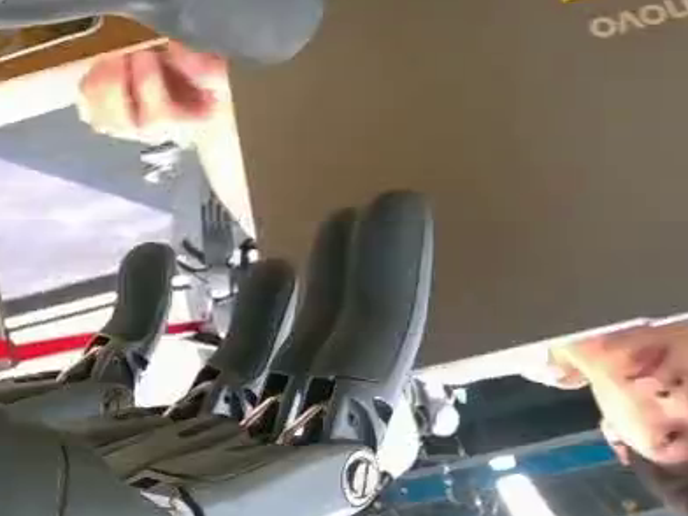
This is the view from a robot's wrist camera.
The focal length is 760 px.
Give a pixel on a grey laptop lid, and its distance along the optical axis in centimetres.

column 652, row 118, 29.6 centimeters

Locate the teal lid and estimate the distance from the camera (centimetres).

no teal lid in view

